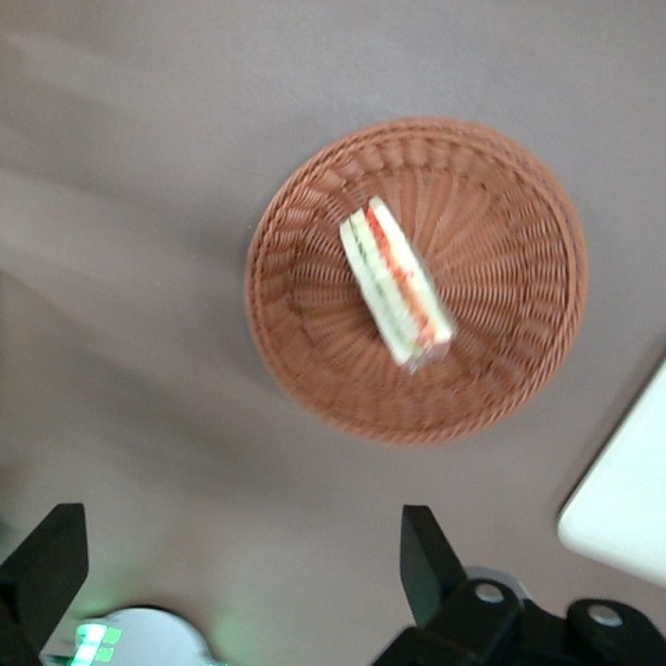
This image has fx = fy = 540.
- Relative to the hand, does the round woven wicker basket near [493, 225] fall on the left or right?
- That's right.
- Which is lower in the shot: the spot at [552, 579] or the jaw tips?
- The spot at [552, 579] is lower in the shot.
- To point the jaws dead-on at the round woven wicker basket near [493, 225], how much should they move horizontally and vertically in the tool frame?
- Shift 20 centimeters right and 10 centimeters up.
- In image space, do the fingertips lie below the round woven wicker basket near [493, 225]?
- Yes.
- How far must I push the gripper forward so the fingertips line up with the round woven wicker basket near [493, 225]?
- Looks like 34 centimeters.
